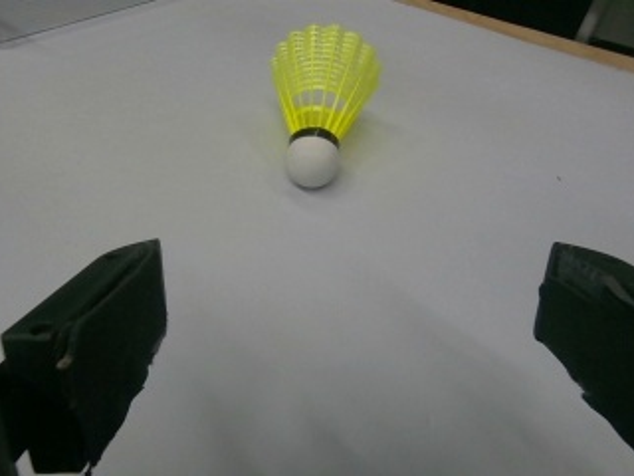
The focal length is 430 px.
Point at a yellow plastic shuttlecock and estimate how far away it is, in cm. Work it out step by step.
Location: (325, 64)
Edges: (281, 111), (368, 98)
Size in pixels = sqrt((368 - 281)**2 + (111 - 98)**2) = 88 px
Real size ~ 4.9 cm
Distance = focal length * real size / size in pixels = 430 * 4.9 / 88 = 23.9 cm
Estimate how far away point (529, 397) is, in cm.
15.2
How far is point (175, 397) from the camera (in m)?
0.148
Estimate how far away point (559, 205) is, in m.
0.224
